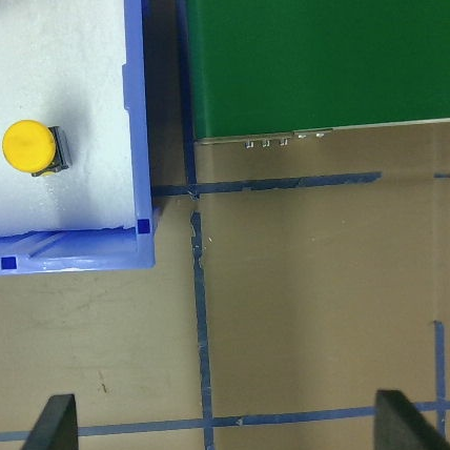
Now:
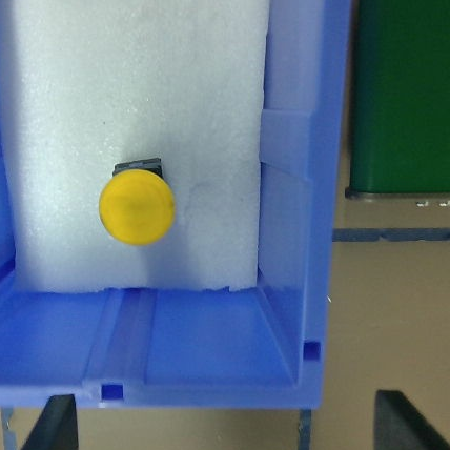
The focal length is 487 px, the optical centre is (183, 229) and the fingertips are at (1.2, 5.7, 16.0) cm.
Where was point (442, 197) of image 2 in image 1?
[259, 138]
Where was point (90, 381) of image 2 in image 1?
out of view
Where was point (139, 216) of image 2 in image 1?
[28, 150]
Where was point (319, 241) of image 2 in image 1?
[137, 151]
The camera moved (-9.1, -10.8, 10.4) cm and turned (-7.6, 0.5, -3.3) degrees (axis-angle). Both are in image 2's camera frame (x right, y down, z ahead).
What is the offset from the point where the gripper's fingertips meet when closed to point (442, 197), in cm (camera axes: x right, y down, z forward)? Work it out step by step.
In image 1: (259, 138)
Lens distortion: small
Corrected for the turn = (259, 138) rotated by (7.6, -0.5, 3.3) degrees = (264, 74)
Disparity in x = 264 - 442 = -178 px
Pixels from centre = 264 - 183 = 81 px
Depth = (focal length × move right - pixels from centre × move ahead) / disparity = (487 × (-9.1) - 81 × 10.4) / (-178) = (-4431.7 - 842.4) / (-178) = -5274.1 / (-178) = 29.6 cm
Right of the camera = (x - centre x) × depth / focal length = (442 - 183) × 29.6 / 487 = 15.7 cm
Down from the camera = (y - centre y) × depth / focal length = (197 - 229) × 29.6 / 487 = -1.9 cm
From the fingertips = (right, down, depth) - fingertips = (15.7, -1.9, 29.6) - (1.2, 5.7, 16.0) = (14.5, -7.6, 13.6) cm
If I closed now, would that point be between the fingertips? no
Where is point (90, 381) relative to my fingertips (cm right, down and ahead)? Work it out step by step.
In image 1: out of view, so can't triangulate
Estimated depth ≈ 24.0 cm
Right of the camera = (x - centre x) × depth / focal length = (90 - 183) × 24.0 / 487 = -4.6 cm
Down from the camera = (y - centre y) × depth / focal length = (381 - 229) × 24.0 / 487 = 7.5 cm
From the fingertips = (right, down, depth) - fingertips = (-4.6, 7.5, 24.0) - (1.2, 5.7, 16.0) = (-5.8, 1.8, 8.0) cm
If I closed now, would that point be between the fingertips? no
